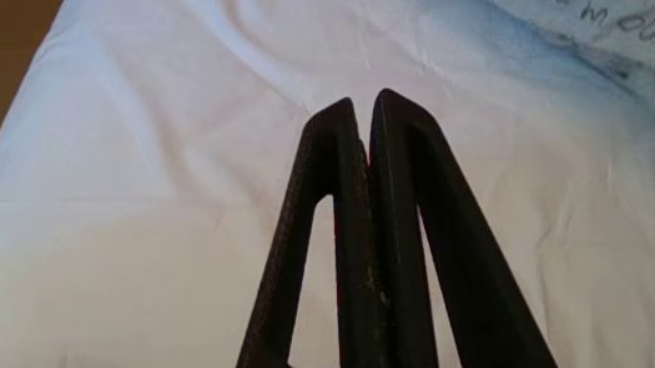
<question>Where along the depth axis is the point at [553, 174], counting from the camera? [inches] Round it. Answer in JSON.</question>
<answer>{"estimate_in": 22}</answer>
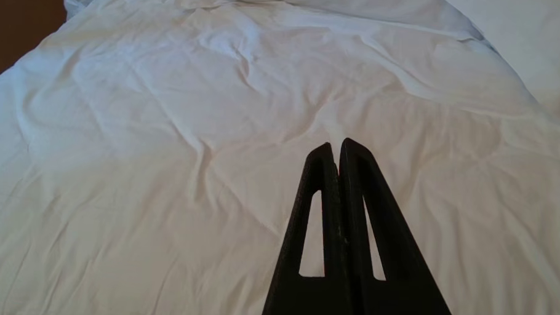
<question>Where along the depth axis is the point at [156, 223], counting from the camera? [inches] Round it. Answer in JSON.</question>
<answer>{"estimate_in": 21}</answer>
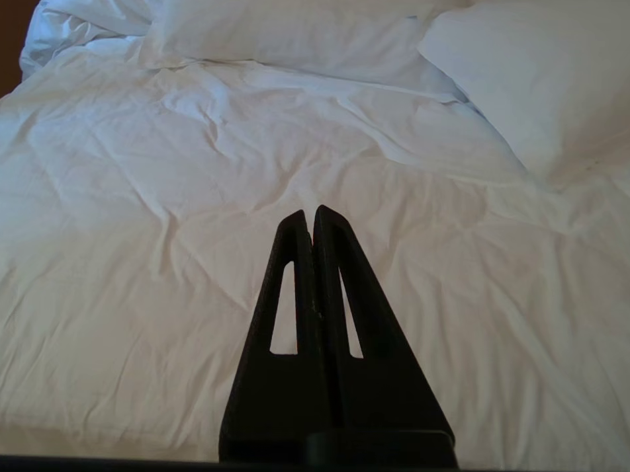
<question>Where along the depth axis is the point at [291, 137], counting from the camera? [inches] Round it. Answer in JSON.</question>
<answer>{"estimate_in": 31}</answer>
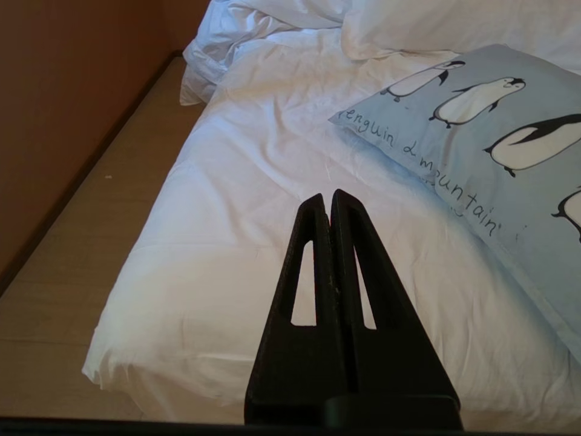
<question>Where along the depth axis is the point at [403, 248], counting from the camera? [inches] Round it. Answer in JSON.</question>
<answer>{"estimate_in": 21}</answer>
